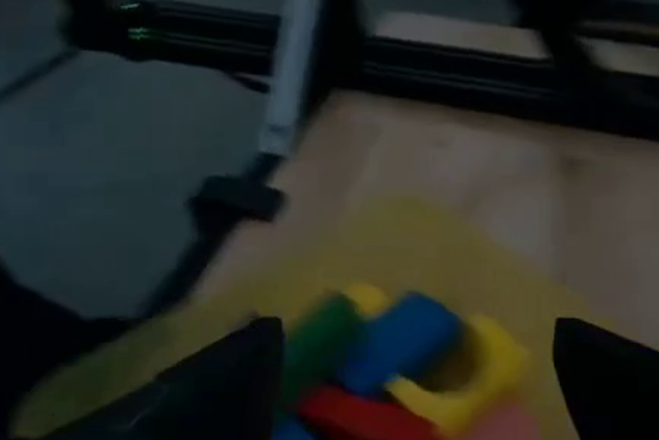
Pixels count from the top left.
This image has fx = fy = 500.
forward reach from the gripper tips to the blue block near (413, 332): 98 millimeters.
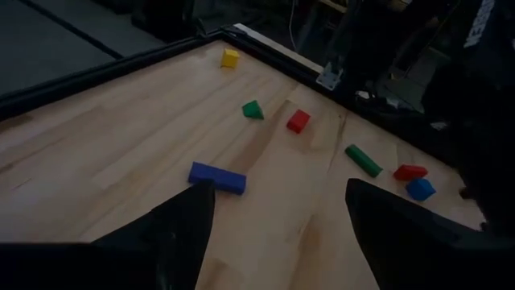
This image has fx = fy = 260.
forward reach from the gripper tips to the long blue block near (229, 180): 212 millimeters.
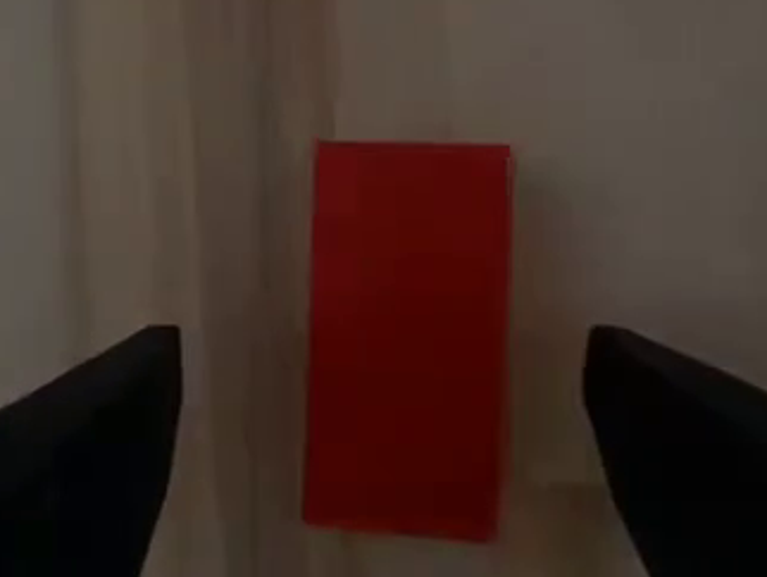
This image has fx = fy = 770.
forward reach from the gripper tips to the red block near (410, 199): 12 millimeters.
